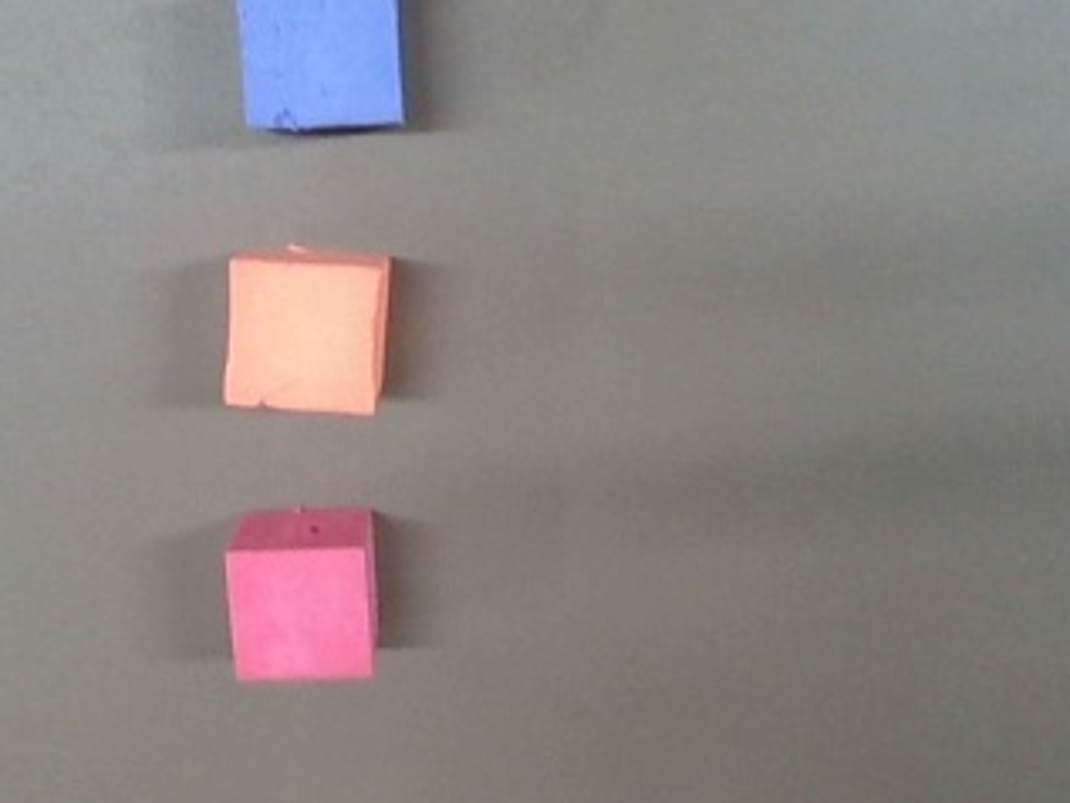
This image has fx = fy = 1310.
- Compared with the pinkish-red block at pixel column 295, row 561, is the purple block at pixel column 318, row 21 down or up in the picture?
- Up
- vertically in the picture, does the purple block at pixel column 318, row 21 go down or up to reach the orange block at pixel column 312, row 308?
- Down
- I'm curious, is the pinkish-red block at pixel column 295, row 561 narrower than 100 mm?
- Yep
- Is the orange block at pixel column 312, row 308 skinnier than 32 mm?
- Nope
